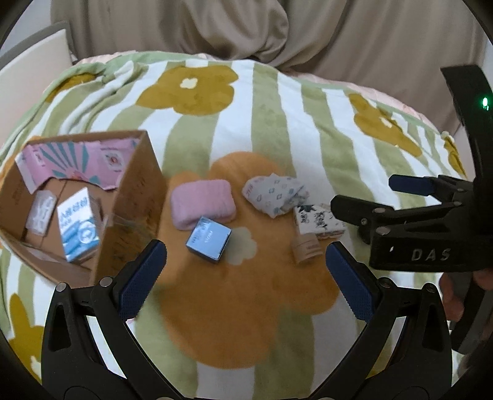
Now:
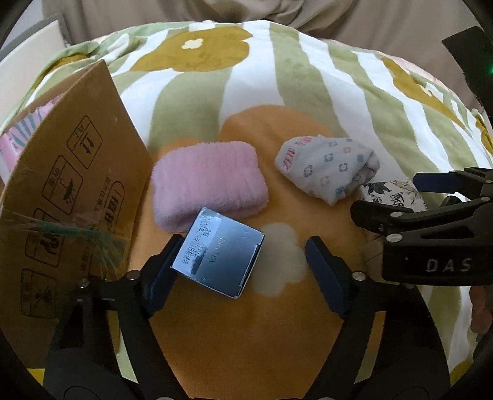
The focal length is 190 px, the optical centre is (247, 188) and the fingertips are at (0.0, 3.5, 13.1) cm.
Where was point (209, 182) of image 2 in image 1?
[204, 203]
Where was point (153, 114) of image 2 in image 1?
[164, 153]
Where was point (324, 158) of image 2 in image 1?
[269, 191]
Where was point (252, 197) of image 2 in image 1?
[226, 212]
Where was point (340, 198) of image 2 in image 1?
[279, 214]
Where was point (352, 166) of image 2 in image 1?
[285, 195]
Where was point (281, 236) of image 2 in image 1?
[242, 233]
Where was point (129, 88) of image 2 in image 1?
[142, 126]
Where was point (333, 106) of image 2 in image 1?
[290, 148]
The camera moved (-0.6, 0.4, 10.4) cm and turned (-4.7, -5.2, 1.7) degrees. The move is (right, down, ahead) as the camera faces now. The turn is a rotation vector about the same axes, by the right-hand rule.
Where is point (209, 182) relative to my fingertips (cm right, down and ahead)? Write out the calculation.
Same point in image 1: (204, 203)
Lens distortion: small
Corrected for the turn = (204, 203) rotated by (4.7, 5.2, -1.7) degrees = (222, 188)
Parallax in x = 222 − 209 = 13 px
Pixels from centre = 222 − 247 = -25 px
Depth = (focal length × move right − pixels from centre × move ahead) / parallax = (190 × (-0.6) − (-25) × 10.4) / 13 = (-114 − (-260)) / 13 = 146 / 13 = 11.2 cm
Right of the camera = (x − centre x) × depth / focal length = (209 − 247) × 11.2 / 190 = -2.2 cm
Down from the camera = (y − centre y) × depth / focal length = (182 − 188) × 11.2 / 190 = -0.4 cm
From the fingertips = (right, down, depth) − fingertips = (-2.2, -0.4, 11.2) − (0.0, 3.5, 13.1) = (-2.2, -3.9, -1.9) cm
Between the fingers? no
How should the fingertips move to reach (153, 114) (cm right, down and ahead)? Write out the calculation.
Same point in image 1: (164, 153)
Lens distortion: too large to triangulate
Estimated depth ≈ 17.1 cm
Right of the camera ≈ -9.8 cm
Down from the camera ≈ -7.7 cm
From the fingertips = (right, down, depth) − fingertips = (-9.8, -7.7, 17.1) − (0.0, 3.5, 13.1) = (-9.8, -11.2, 4.0) cm
Between the fingers? no
